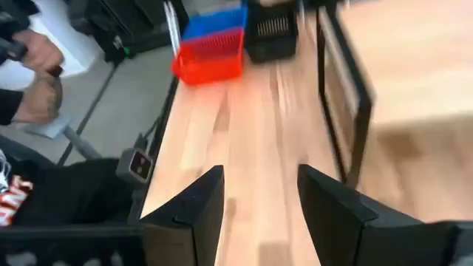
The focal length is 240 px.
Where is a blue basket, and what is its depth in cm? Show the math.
Position in the image: (208, 24)
Edge pixels: (186, 29), (246, 16)
Size in the image = √((246 - 186)² + (29 - 16)²) = 61 px
True size ≈ 16.2 cm
Distance from the camera = focal length × true size / size in the image = 240 × 16.2 / 61 = 63.7 cm
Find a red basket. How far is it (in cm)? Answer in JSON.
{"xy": [208, 62], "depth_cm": 50.3}
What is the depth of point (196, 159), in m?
0.42
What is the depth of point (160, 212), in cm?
6.4
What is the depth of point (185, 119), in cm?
49.3
